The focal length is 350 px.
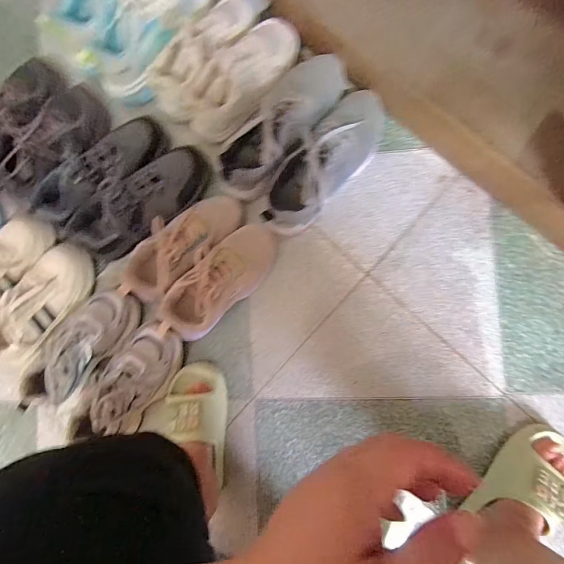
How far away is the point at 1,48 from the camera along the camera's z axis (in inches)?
32.08

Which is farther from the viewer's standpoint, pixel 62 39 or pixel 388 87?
pixel 62 39

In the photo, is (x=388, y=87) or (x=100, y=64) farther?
(x=100, y=64)

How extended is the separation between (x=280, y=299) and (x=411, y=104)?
385 mm

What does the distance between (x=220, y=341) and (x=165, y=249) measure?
7.50 inches

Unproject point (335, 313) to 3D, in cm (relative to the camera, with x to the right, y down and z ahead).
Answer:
(9.4, 5.6, 62.2)

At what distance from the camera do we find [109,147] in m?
0.645

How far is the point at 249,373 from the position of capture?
0.635 m

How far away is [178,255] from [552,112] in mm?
608

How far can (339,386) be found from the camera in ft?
2.019

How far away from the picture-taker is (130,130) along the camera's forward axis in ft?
2.023

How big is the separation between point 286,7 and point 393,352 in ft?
2.125

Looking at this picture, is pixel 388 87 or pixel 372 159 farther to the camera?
pixel 372 159

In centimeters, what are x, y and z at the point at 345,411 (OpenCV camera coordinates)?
(11.1, 22.5, 61.2)

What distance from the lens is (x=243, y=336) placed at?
2.093 ft

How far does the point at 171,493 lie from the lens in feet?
1.179

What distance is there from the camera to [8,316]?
0.598 m

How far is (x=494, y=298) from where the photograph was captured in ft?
1.958

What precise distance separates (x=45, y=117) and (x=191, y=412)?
58.1 centimetres

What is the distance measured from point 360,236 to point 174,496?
472mm

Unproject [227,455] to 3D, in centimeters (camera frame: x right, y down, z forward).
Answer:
(-9.7, 31.0, 62.8)
